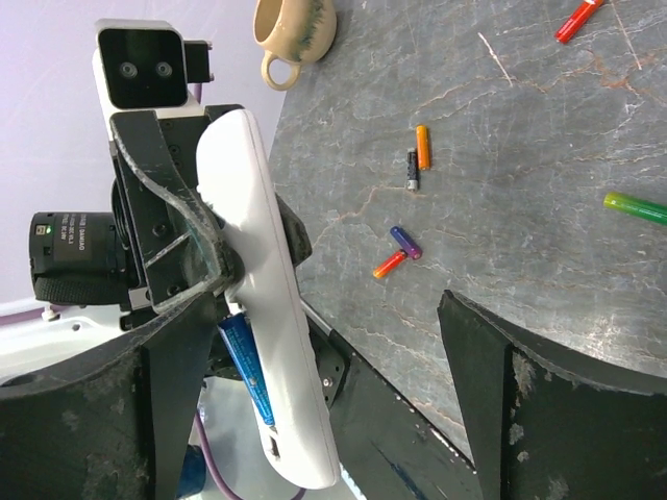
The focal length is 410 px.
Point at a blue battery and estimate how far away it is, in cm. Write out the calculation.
Pixel: (235, 330)
Edges: (229, 316), (272, 424)
Apparent size = sqrt((272 - 229)^2 + (424 - 316)^2) = 116 px
Actual size ≈ 4.2 cm
Distance = focal length * actual size / apparent size = 410 * 4.2 / 116 = 14.8 cm
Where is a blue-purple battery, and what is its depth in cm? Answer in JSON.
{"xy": [401, 236], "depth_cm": 39.8}
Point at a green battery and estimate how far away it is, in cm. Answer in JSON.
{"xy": [653, 213], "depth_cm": 23.6}
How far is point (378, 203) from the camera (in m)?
0.443
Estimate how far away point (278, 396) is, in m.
0.141
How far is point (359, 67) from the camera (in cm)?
49.5
